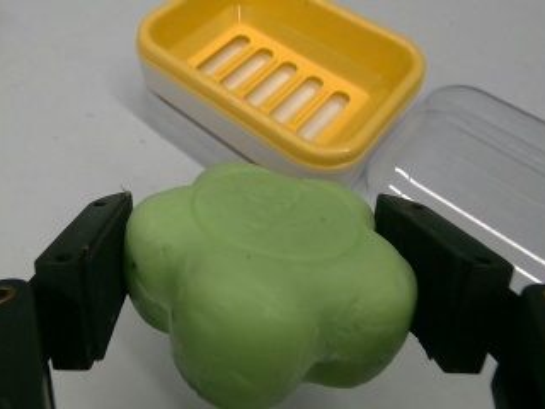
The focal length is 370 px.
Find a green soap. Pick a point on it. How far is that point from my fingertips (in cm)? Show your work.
Where the fingertips would meet: at (250, 225), depth ≈ 11.2 cm
Green soap: at (268, 276), depth ≈ 6.4 cm
Forward = object depth − fingertip depth = 6.4 − 11.2 = -4.8 cm
Right of the fingertips ≈ -0.1 cm
Down from the fingertips ≈ 0.6 cm
Total distance = √(forward² + right² + down²) = √((-4.8)² + (-0.1)² + 0.6²) = 4.8 cm
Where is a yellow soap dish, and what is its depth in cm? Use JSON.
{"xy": [292, 77], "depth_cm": 20.8}
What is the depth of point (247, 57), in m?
0.216
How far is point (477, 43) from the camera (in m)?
0.236
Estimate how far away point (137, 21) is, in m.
0.245
